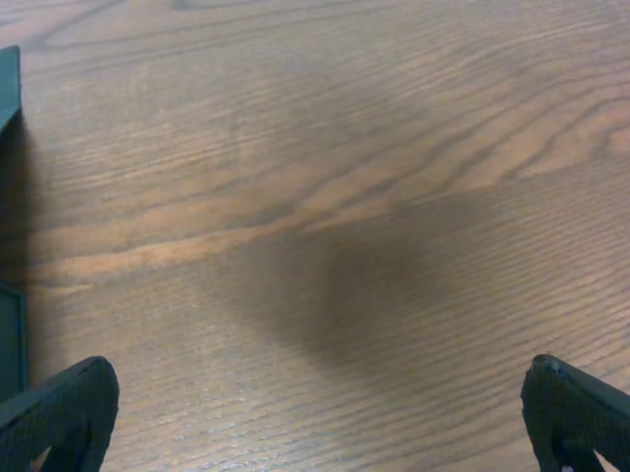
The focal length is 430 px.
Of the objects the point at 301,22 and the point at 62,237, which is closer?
the point at 62,237

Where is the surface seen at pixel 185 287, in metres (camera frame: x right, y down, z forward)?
(-0.082, 0.033, 0.269)

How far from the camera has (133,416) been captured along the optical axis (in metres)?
0.238

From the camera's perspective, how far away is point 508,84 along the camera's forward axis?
0.326m

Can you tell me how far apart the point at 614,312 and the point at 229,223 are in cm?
24.3

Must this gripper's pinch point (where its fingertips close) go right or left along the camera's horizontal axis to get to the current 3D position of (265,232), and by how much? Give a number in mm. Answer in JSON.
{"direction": "left", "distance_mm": 32}

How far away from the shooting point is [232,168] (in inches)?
12.04

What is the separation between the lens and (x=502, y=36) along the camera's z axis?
350mm

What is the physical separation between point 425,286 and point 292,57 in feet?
0.716

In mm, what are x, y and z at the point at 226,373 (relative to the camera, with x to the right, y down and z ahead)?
(-51, 79, 246)

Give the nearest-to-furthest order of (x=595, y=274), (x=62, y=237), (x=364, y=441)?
1. (x=364, y=441)
2. (x=595, y=274)
3. (x=62, y=237)

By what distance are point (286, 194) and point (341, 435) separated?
0.155 m

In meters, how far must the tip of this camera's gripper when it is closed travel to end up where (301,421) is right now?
0.154

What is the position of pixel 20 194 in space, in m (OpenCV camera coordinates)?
(-0.214, -0.030, 0.306)

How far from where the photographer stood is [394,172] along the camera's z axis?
298 millimetres

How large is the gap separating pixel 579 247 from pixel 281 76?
0.814 feet

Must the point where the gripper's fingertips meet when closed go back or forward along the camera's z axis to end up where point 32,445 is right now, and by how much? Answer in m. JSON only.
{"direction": "back", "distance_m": 0.024}

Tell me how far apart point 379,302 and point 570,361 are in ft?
0.363

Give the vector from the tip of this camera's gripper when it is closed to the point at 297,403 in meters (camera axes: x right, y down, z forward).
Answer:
(-0.009, 0.059, 0.142)

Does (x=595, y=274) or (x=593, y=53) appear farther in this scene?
(x=593, y=53)

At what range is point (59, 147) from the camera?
323mm

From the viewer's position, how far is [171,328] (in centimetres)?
25.9

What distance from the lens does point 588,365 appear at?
238mm

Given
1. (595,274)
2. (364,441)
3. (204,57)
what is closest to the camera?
(364,441)

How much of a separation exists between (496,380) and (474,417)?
0.079ft

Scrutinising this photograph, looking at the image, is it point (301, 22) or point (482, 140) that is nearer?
point (482, 140)

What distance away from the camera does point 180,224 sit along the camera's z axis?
28.9 centimetres
